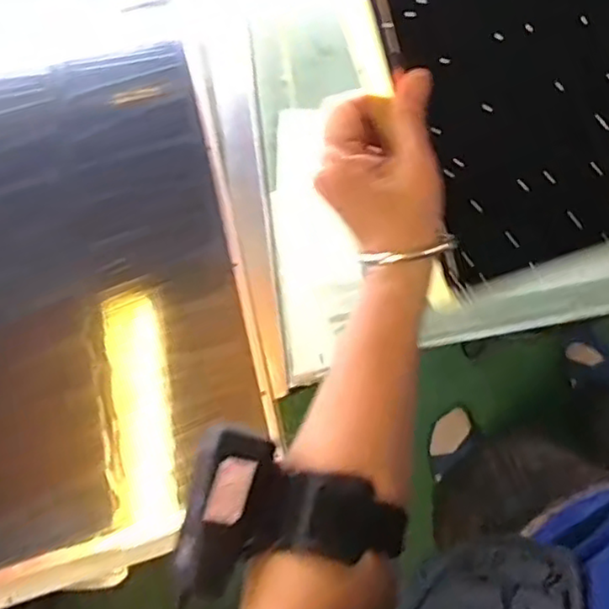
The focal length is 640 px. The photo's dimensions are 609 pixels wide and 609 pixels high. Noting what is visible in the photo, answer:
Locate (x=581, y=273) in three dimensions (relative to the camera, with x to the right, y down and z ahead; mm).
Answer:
(217, -23, 473)

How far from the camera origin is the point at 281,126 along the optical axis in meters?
0.55

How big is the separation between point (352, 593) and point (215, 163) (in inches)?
13.33

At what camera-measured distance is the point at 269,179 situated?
54.4cm

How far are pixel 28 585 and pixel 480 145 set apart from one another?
18.02 inches

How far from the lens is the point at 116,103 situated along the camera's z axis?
0.56 meters

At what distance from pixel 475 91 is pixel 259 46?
263mm

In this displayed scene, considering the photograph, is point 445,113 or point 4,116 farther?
point 4,116

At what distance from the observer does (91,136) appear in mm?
562

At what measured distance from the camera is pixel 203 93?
1.806 feet

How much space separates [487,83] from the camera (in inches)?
13.87

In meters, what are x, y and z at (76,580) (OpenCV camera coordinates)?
(-0.155, 0.190, 0.579)

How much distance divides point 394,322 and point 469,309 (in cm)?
15.4

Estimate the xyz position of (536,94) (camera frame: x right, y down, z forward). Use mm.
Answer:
(142, -129, 358)

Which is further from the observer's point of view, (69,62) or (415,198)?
(69,62)

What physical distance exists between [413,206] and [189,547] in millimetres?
195

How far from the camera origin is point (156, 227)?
58.6cm

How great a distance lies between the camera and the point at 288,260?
21.25 inches

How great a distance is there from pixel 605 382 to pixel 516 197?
0.94 meters

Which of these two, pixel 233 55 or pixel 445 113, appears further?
pixel 233 55

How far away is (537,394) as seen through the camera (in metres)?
1.22
